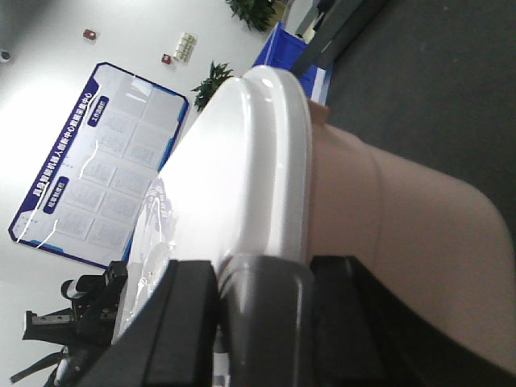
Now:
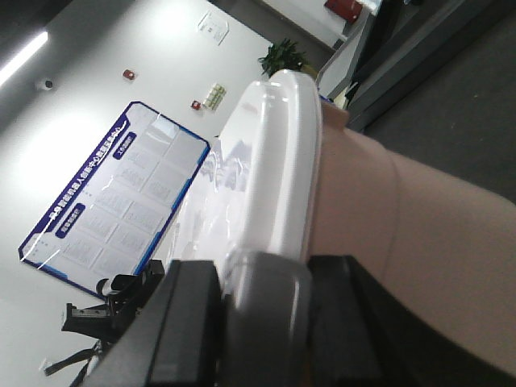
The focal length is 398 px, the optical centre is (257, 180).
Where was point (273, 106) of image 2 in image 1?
moved
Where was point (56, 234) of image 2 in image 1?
[44, 210]
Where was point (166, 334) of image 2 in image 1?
on the gripper
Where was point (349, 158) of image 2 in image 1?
moved
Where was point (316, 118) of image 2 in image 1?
moved
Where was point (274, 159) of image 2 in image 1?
moved
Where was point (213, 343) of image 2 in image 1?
on the gripper
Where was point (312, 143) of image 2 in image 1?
moved
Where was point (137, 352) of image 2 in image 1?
on the gripper
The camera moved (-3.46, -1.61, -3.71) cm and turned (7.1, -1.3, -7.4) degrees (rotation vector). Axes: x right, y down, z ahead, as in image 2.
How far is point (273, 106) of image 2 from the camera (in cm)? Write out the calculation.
In image 1: it moved, so can't triangulate
Depth by eye ≈ 12.7 cm
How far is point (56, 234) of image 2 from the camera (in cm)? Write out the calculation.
In image 1: (44, 210)
Lens distortion: small
Corrected for the turn = (44, 210) rotated by (-7.1, 1.3, 7.4) degrees = (48, 232)
Parallax in x = 48 − 56 = -8 px, too small to triangulate
Depth by eye ≈ 262.9 cm
